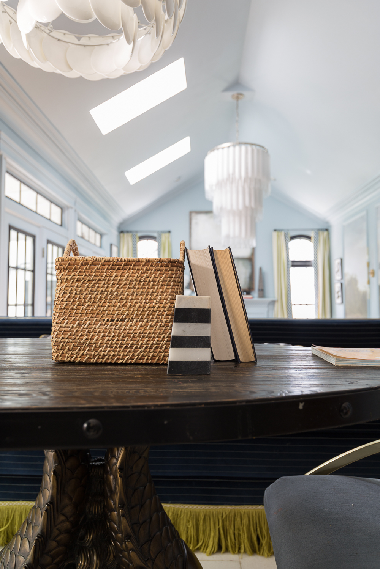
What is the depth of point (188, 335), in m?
0.631
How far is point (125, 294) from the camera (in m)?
0.717
